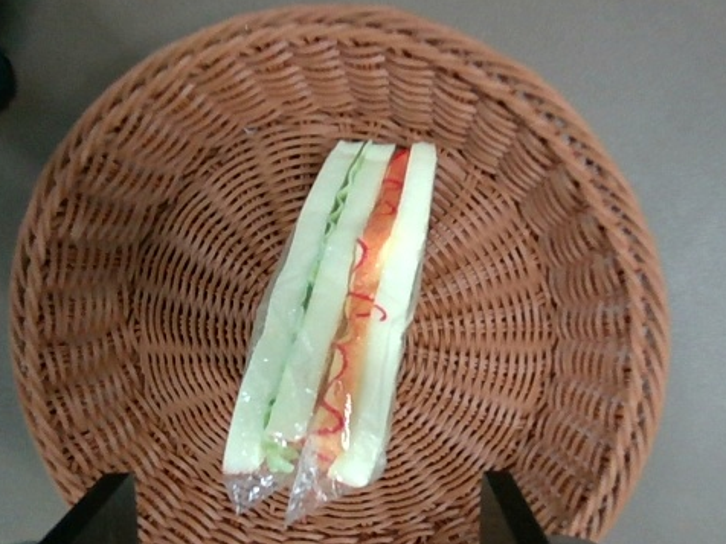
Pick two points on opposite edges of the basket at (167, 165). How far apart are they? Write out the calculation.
True size ~ 29.2 cm
Opposite edges: (63, 497), (602, 152)
Size in the image = sqrt((602 - 63)**2 + (497 - 152)**2) = 640 px
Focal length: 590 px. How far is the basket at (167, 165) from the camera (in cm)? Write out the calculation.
Distance = focal length * true size / size in the image = 590 * 29.2 / 640 = 26.9 cm
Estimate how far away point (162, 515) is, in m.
0.304
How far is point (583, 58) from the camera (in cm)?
27.9
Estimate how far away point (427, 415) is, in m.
0.304
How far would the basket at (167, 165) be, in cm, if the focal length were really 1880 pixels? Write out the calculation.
Distance = focal length * true size / size in the image = 1880 * 29.2 / 640 = 85.8 cm
